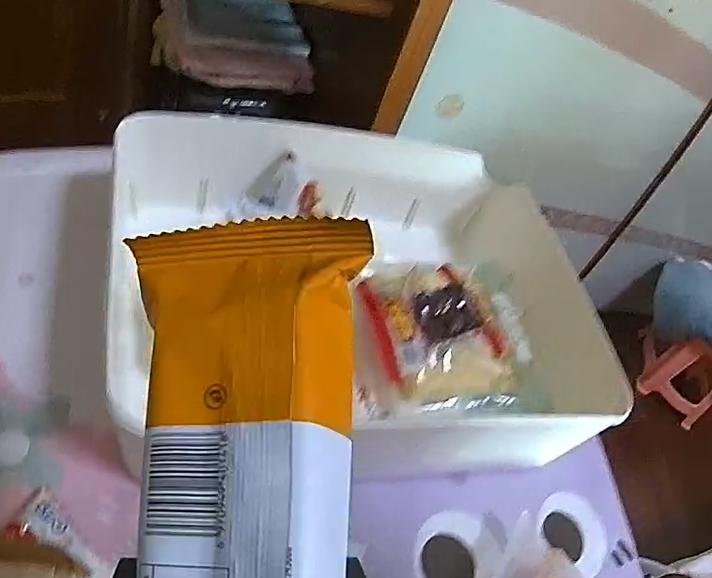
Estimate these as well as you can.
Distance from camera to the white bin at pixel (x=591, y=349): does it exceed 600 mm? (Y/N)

N.

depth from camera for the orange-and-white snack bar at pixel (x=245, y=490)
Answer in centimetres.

9.2 cm.

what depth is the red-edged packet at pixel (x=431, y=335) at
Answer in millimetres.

387 mm.

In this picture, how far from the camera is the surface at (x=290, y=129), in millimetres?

414 mm.

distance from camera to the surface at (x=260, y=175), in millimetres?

436 mm.

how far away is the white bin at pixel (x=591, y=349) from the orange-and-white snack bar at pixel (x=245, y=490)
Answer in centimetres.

34.4 cm.

